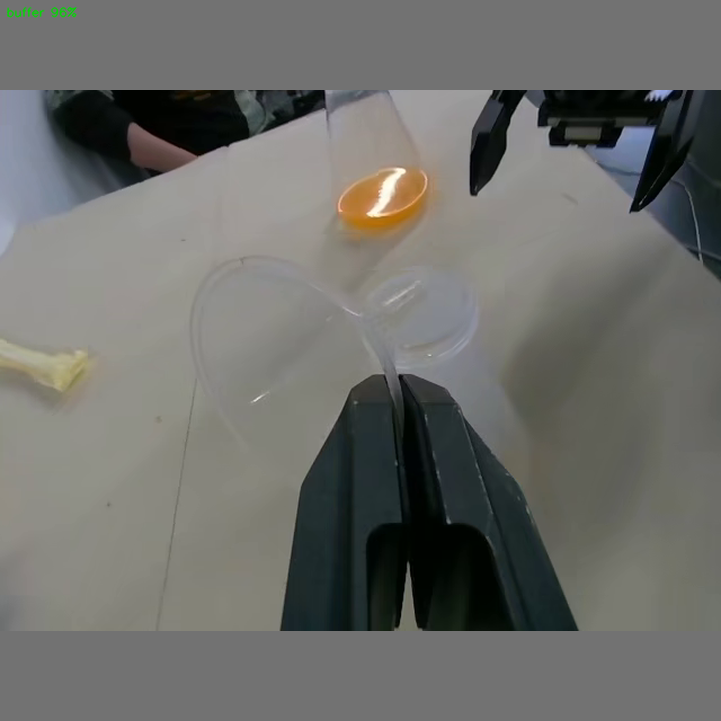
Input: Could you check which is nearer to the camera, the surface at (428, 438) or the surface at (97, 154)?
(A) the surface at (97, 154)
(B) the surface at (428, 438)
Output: B
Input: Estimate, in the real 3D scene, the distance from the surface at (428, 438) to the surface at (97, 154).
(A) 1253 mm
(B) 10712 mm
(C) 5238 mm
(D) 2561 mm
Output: A
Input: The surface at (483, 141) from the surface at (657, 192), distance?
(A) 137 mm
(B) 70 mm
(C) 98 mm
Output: C
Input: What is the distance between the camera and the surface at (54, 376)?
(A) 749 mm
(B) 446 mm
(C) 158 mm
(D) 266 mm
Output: B
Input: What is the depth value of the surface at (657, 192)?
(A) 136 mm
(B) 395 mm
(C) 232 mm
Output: C
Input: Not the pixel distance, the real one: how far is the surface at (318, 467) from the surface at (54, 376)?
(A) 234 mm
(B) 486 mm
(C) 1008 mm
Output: B
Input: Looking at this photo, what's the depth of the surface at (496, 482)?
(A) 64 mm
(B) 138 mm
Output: A
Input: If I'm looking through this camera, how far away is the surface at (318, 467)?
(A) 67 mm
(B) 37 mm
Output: A
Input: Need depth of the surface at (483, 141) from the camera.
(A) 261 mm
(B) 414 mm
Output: A
